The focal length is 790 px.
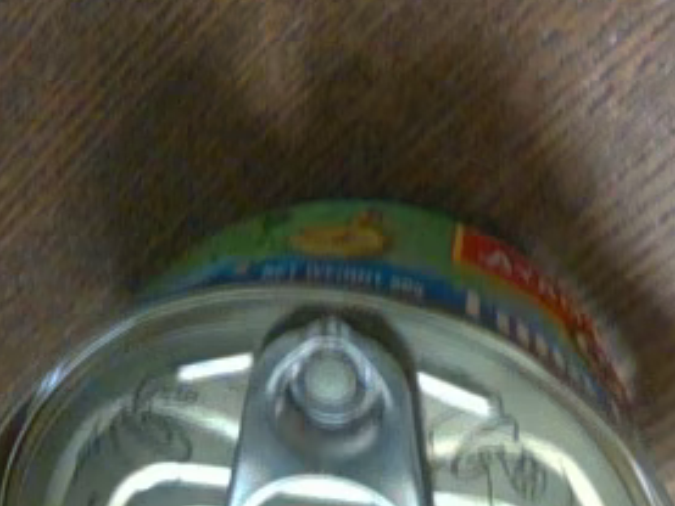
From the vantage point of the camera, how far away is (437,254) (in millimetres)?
83

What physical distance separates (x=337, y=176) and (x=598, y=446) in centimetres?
4.6

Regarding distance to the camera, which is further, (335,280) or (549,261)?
(549,261)

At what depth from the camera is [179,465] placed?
81 mm

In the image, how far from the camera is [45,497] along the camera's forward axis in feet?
0.276

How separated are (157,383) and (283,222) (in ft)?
0.073

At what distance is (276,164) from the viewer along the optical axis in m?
0.102

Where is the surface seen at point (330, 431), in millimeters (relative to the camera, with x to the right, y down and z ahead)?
(0, 16, 75)

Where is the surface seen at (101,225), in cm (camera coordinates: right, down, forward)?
(-3.1, -0.4, 11.0)

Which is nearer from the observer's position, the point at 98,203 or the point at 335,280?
the point at 335,280

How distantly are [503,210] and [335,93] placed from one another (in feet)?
0.084

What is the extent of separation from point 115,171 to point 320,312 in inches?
1.84

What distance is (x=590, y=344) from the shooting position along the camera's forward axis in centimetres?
9.1

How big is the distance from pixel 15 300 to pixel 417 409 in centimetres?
6.8

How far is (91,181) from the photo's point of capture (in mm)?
108

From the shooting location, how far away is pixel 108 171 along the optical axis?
107 millimetres

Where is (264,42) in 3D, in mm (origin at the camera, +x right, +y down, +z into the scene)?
(-9, -26, 97)

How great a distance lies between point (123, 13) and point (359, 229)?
1.66 inches

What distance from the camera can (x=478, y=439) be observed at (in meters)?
0.075

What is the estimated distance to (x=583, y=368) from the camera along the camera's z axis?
80mm

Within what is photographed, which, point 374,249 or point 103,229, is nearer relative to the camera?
point 374,249
